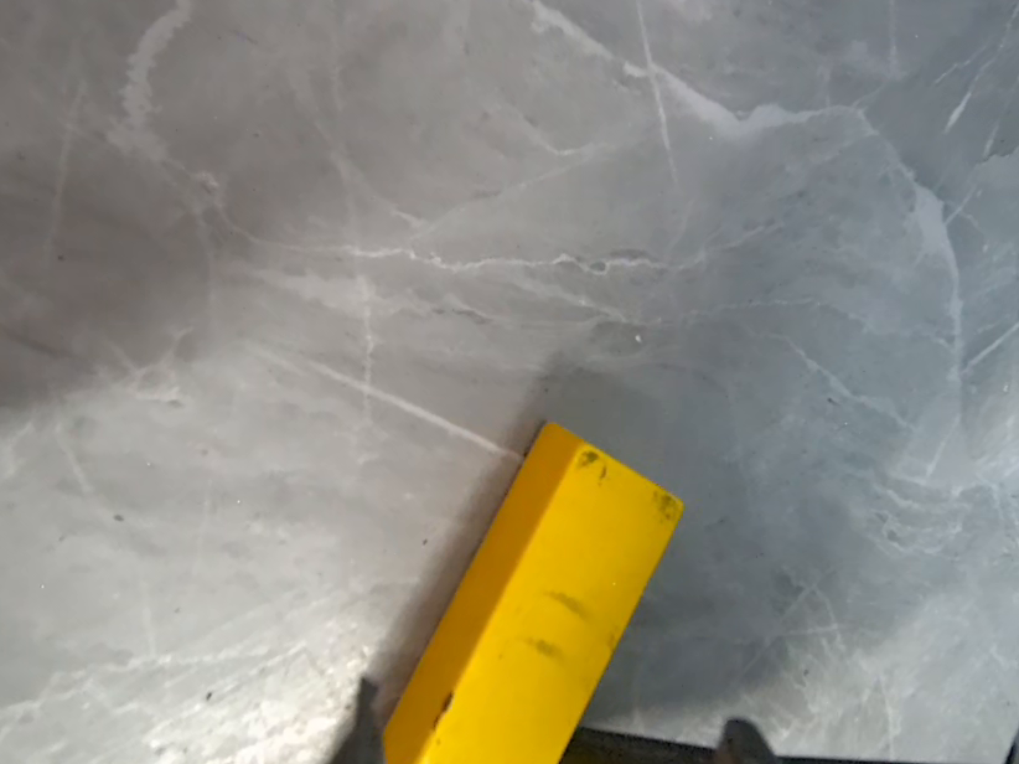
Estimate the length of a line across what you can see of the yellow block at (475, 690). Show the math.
True size ≈ 3.2 cm
Edges: (419, 662), (569, 737)
Size in pixels = sqrt((569 - 419)^2 + (737 - 662)^2) = 168 px
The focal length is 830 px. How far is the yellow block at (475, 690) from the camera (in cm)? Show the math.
Depth = focal length * true size / size in pixels = 830 * 3.2 / 168 = 15.8 cm
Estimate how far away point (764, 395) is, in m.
0.190
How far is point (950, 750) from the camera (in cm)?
24.7
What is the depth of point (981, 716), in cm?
25.2
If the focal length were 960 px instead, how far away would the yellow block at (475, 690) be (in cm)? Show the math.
Depth = focal length * true size / size in pixels = 960 * 3.2 / 168 = 18.3 cm
